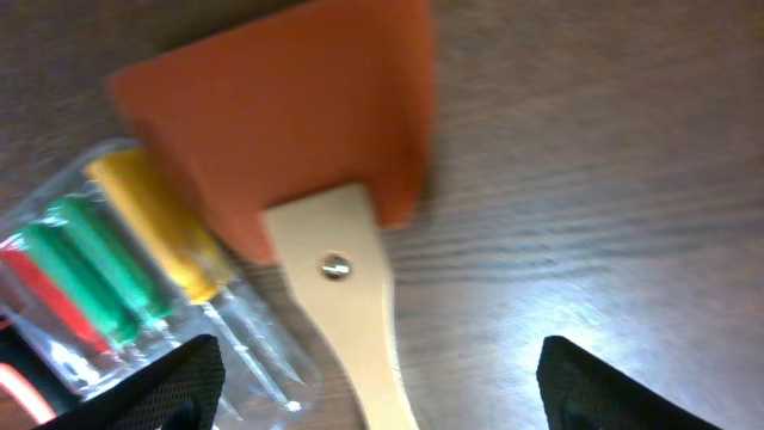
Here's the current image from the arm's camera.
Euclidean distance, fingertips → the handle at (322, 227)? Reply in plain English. The Euclidean distance from the gripper fingertips to the handle at (322, 227) is 4.5 cm.
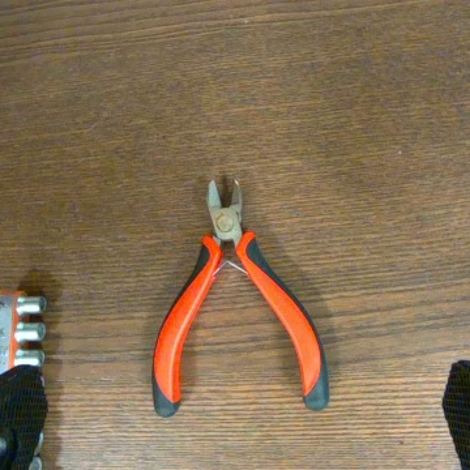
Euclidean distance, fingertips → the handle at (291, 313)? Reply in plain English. The Euclidean distance from the gripper fingertips to the handle at (291, 313) is 8.8 cm.
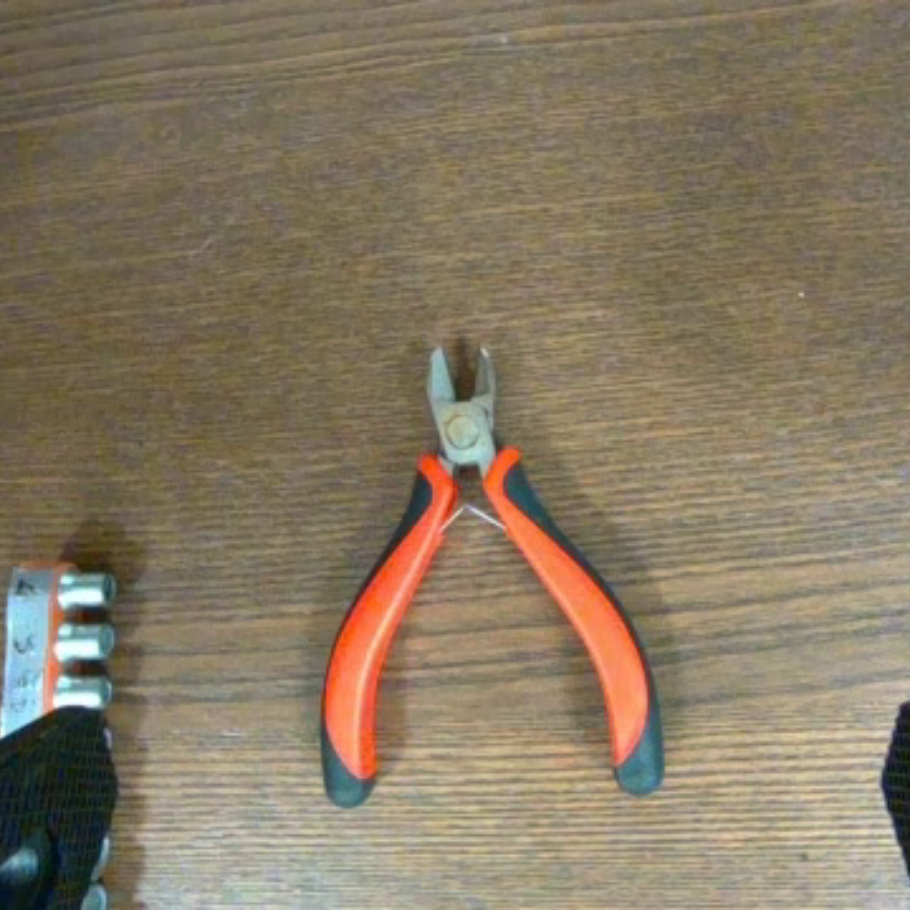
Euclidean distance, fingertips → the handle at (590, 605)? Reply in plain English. The Euclidean distance from the gripper fingertips to the handle at (590, 605) is 8.8 cm.
